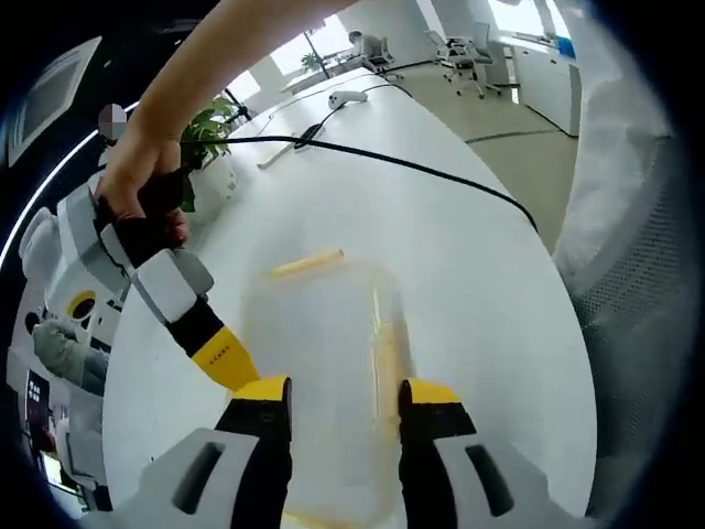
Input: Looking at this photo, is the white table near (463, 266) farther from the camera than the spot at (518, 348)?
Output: yes
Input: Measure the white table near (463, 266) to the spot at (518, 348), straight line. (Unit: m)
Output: Close to 0.091 metres.
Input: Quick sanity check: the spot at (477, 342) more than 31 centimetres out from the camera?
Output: no
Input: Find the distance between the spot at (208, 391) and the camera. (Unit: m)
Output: I'd say 0.234 metres.
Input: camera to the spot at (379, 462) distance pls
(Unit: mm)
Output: I'd say 136 millimetres.
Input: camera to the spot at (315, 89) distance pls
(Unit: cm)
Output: About 107.1 centimetres from the camera.
